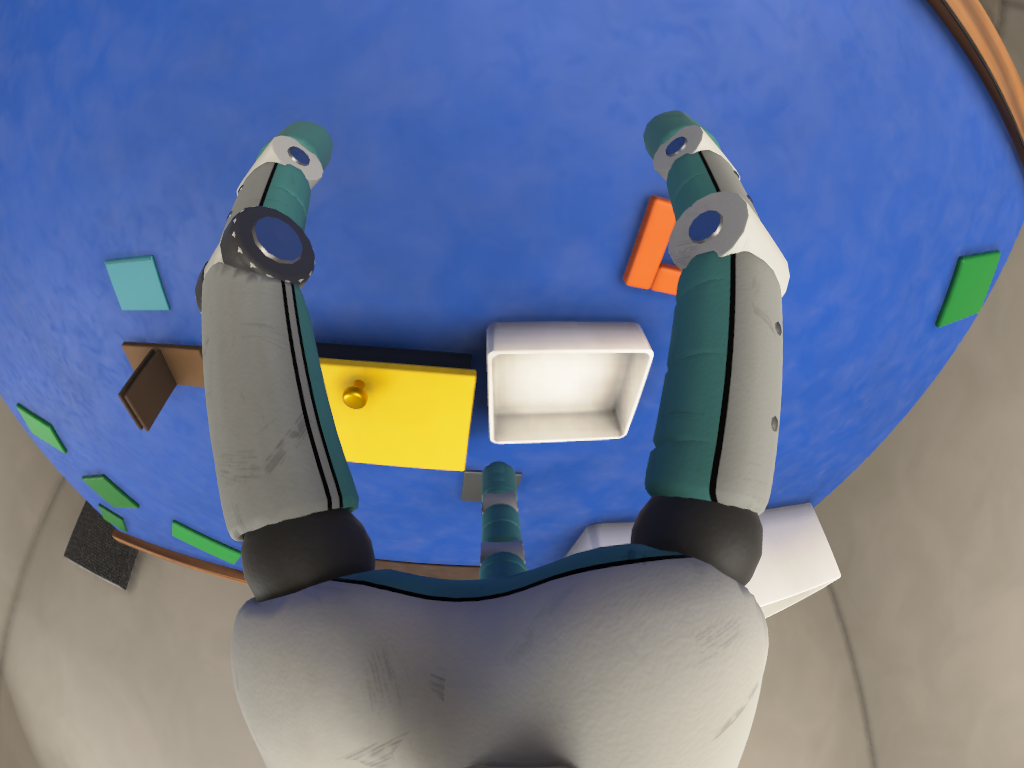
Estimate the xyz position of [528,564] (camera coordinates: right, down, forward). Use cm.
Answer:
(3.2, 34.6, 69.1)

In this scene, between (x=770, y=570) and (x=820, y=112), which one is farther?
(x=770, y=570)

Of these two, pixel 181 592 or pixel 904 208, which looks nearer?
pixel 904 208

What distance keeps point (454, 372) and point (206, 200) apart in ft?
0.804

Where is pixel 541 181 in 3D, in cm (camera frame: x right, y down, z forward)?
(1.9, -13.3, 23.2)

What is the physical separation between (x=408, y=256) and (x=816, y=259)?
0.357 meters

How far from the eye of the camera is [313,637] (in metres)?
0.029

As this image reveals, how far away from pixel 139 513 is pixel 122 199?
833 millimetres

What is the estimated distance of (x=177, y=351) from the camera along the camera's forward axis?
0.954 feet

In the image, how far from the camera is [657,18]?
15.1 cm

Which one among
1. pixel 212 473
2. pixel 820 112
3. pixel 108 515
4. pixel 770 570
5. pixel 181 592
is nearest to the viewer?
pixel 820 112

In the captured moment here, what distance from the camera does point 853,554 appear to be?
51.74 inches

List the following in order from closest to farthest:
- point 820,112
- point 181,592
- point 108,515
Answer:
point 820,112 → point 108,515 → point 181,592

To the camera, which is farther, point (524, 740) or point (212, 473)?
point (212, 473)

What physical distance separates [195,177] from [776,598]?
2.988ft

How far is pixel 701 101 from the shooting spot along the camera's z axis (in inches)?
7.43

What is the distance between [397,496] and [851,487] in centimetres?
217.0

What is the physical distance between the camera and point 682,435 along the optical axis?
1.84 inches

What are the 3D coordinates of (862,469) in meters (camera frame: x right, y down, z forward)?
(1.781, 0.435, 1.376)

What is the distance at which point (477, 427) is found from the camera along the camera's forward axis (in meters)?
0.399

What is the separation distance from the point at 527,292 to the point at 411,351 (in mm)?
109

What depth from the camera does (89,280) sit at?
0.222 m

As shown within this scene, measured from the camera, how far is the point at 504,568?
0.438 ft
